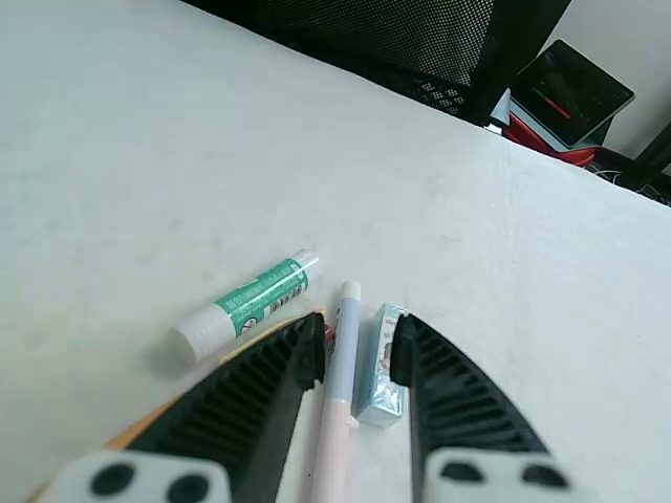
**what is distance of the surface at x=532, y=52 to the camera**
58.2 centimeters

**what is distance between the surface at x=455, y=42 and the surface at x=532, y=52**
9.4 centimeters

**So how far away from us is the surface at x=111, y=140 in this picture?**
28.6 centimeters

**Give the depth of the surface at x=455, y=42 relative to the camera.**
60.1 centimeters

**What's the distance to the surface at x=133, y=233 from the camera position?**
24.8 centimeters

